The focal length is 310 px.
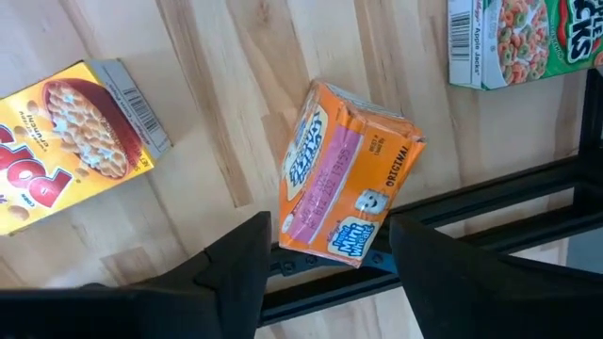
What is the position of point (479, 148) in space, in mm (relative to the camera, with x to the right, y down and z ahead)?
(156, -22, 271)

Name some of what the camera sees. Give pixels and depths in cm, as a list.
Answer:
- green box [518,38]: 19.5 cm
- yellow cereal box [65,141]: 18.4 cm

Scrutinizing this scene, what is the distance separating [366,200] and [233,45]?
155mm

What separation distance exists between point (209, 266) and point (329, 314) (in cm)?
29.2

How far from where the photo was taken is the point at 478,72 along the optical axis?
0.673ft

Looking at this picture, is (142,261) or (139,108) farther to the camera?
(142,261)

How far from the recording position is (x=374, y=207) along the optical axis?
130 millimetres

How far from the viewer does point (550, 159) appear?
0.935ft

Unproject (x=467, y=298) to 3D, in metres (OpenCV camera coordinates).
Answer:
(0.035, 0.027, 0.065)

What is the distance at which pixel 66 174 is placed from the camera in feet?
0.630

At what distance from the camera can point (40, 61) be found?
0.204m

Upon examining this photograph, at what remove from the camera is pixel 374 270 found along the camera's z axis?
29.2 centimetres

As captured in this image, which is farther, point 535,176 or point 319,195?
point 535,176

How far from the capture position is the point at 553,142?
0.279 meters

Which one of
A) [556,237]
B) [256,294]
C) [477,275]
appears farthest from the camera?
[556,237]

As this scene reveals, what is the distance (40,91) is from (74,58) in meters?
0.046

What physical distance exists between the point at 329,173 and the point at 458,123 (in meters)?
0.186

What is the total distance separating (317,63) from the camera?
228 millimetres
